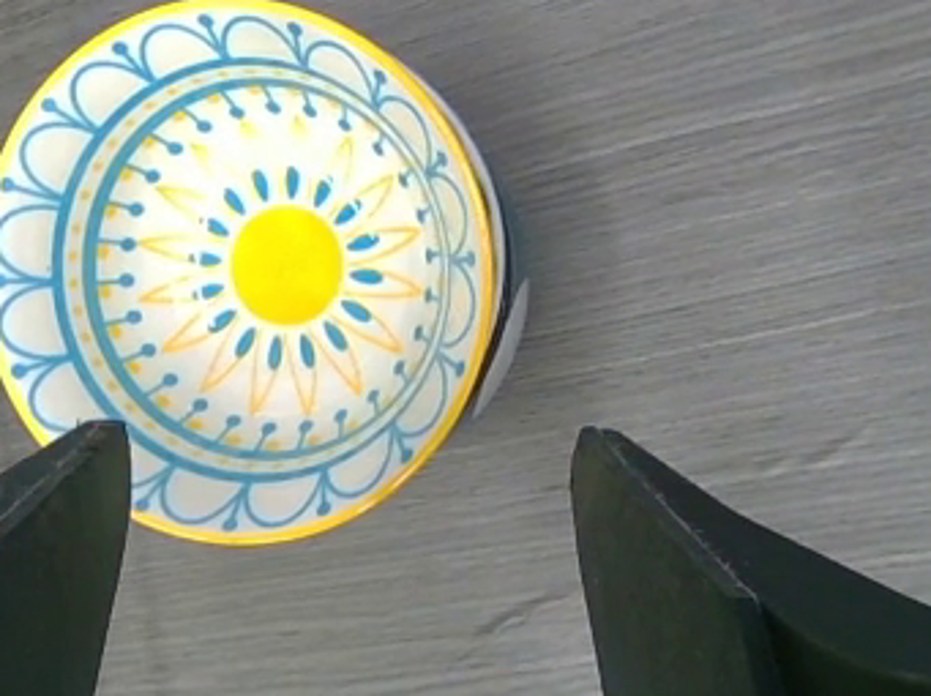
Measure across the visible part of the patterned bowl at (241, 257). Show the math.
Physical size ≈ 12.2 cm
Edge pixels: (34, 97), (443, 436)
Apparent size = √((443 − 34)² + (436 − 97)²) = 531 px
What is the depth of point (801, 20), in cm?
31.2
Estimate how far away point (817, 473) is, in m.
0.30
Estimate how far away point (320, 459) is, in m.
0.25
